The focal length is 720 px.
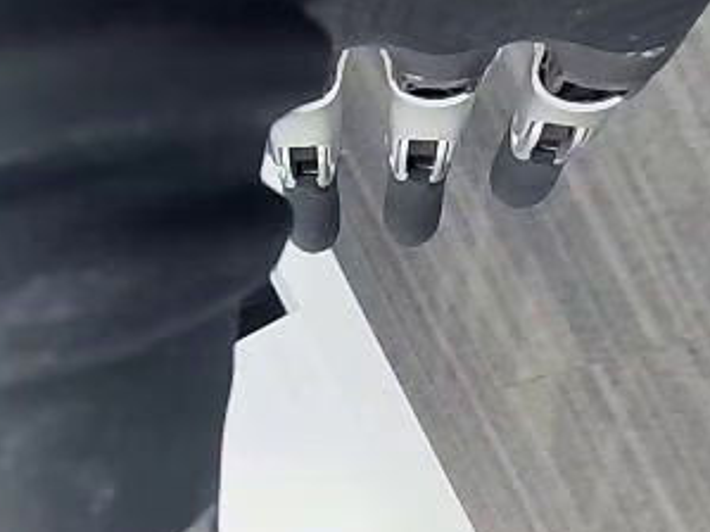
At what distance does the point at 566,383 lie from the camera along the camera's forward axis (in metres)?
0.82

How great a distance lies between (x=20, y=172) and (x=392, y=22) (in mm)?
58

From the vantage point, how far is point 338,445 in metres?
0.87

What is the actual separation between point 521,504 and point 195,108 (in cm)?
96.2

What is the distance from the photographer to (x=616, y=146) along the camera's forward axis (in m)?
0.70

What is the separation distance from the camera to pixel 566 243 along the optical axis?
0.76 m

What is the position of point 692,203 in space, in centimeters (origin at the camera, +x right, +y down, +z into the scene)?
(28.7, -5.2, 67.9)

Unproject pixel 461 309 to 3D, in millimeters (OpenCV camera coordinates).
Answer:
(123, 54, 873)

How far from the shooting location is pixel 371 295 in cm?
95.2

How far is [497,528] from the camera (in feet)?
3.19

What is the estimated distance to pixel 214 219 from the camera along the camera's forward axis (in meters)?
0.06

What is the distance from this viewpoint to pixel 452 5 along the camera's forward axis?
91 mm

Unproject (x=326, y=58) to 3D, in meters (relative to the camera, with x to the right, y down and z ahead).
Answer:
(-0.003, -0.018, 0.064)

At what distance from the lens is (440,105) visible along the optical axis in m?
0.15

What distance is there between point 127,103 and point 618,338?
775mm

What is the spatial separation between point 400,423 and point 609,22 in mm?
885

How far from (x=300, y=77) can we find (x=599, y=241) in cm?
72.0

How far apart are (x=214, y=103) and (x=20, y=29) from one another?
14mm
